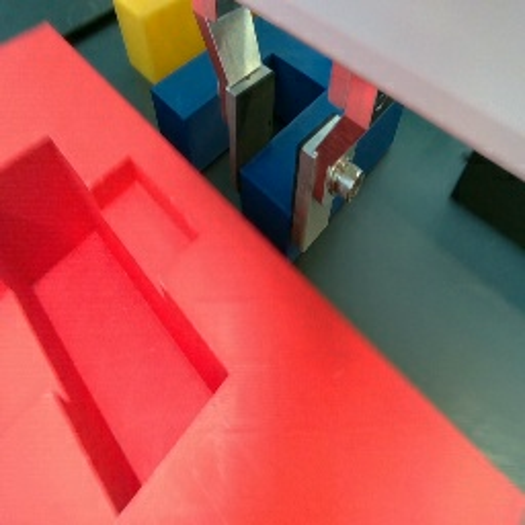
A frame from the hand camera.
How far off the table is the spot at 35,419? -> 0.054 m
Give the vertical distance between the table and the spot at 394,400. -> 0.054 m
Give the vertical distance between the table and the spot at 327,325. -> 0.054 m
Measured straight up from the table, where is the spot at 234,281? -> 0.054 m
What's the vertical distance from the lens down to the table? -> 0.133 m
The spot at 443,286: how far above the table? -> 0.000 m
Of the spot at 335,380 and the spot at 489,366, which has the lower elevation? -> the spot at 489,366
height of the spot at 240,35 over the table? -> 0.065 m
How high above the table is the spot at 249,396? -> 0.053 m
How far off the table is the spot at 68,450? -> 0.053 m
